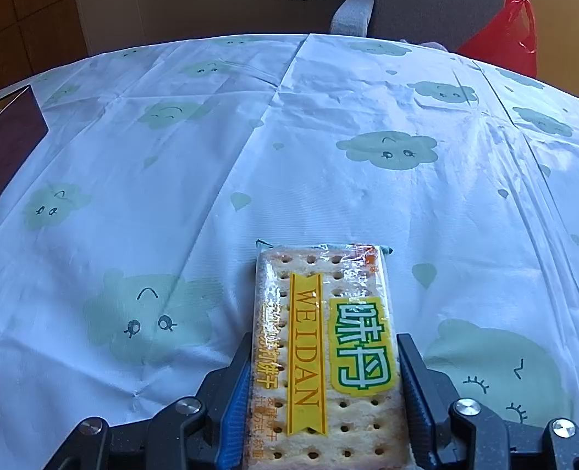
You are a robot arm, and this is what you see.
| camera depth of the point at column 295, row 366 (cm) | 9.8 |
| measured depth of the point at column 330, row 223 (cm) | 16.5 |
| the point at column 176, row 91 → the point at column 310, row 390 length (cm) | 29.1 |
| the point at column 275, row 241 camera distance (cm) | 15.9 |
| the point at column 275, row 134 distance from lens (cm) | 22.3 |
